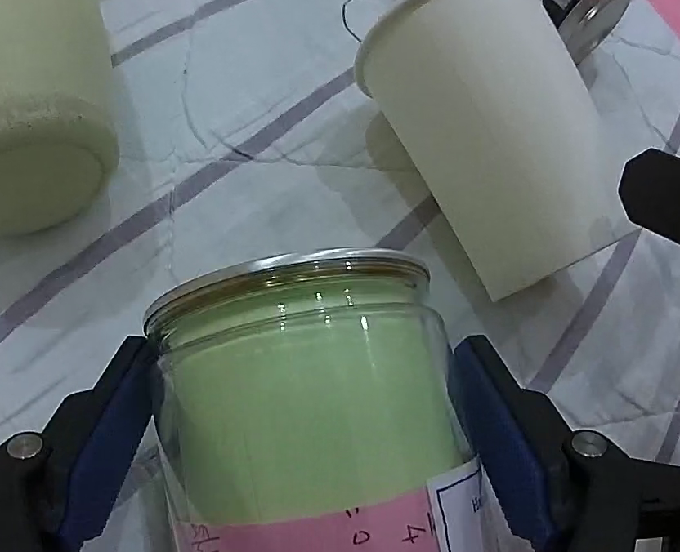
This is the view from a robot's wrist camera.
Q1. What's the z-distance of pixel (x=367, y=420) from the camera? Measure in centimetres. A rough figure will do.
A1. I'd estimate 8cm.

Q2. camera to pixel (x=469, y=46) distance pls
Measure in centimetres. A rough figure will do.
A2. Roughly 12cm from the viewpoint.

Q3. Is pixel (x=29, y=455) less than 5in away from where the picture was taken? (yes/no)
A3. yes

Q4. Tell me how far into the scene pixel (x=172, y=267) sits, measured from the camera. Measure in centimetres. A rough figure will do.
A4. Close to 15cm.

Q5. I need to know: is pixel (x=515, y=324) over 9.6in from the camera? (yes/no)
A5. no

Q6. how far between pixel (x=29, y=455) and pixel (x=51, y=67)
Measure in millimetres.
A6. Roughly 92mm.

